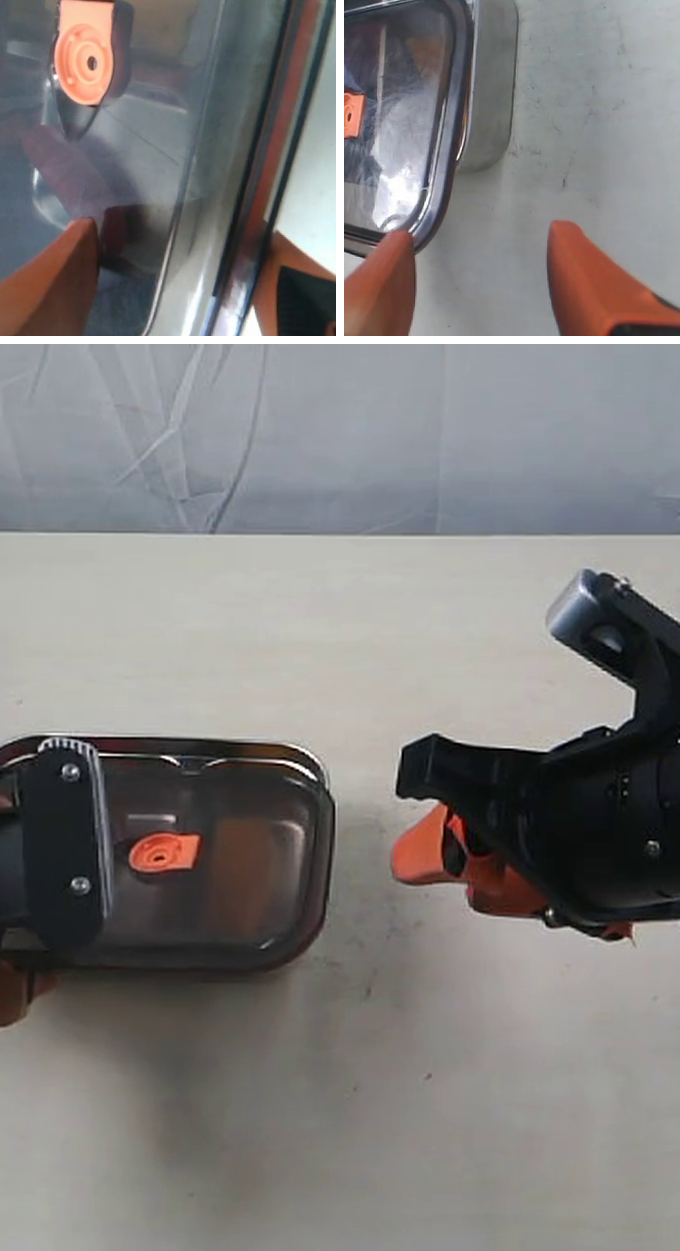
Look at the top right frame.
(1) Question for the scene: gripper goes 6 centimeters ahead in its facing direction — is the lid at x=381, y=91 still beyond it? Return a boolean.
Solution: True
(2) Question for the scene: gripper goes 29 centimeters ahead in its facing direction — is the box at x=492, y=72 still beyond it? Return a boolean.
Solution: False
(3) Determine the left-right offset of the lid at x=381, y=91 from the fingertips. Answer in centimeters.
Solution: 5.6 centimeters left.
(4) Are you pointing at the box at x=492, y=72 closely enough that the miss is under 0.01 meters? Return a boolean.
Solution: False
